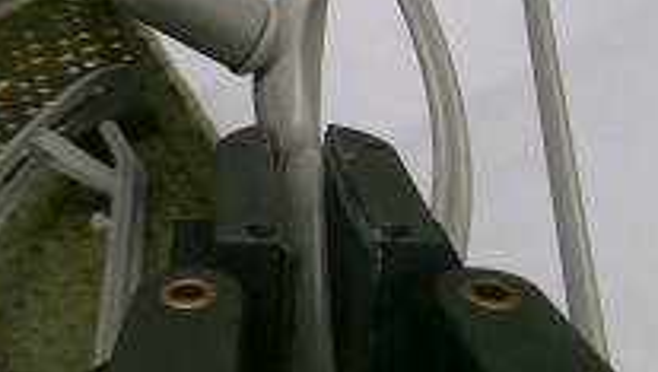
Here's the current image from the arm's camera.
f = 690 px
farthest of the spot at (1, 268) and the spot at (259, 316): The spot at (1, 268).
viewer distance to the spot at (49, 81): 36.1 centimeters.
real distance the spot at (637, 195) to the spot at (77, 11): 32.4 centimeters.
